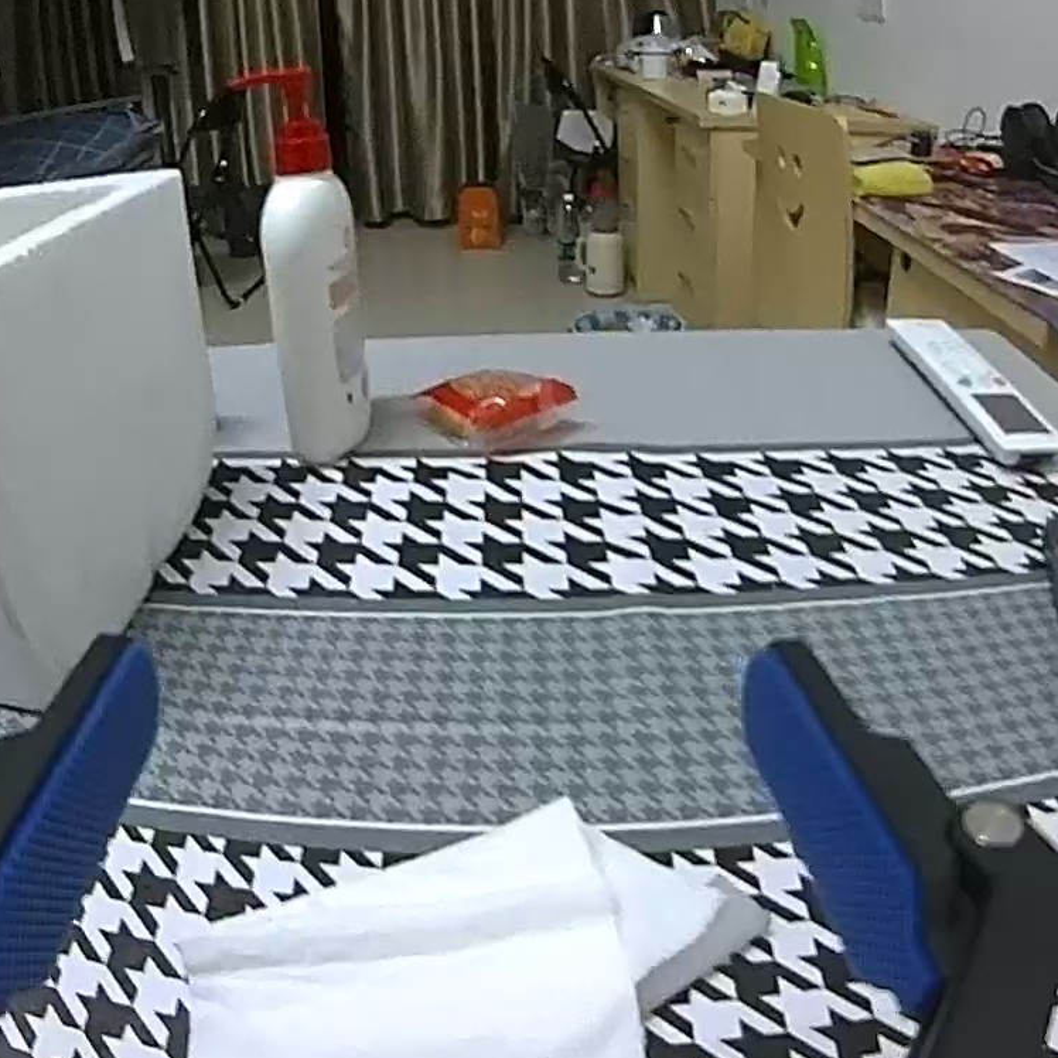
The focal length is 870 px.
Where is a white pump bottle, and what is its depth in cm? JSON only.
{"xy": [314, 314], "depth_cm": 41.6}
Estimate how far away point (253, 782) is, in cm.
26.1
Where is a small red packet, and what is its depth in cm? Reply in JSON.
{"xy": [498, 406], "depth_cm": 45.1}
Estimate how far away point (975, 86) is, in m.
1.478
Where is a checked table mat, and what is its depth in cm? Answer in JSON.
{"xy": [590, 541], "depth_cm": 37.6}
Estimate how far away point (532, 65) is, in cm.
358.8
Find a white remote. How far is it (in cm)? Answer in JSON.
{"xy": [979, 392], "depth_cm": 43.8}
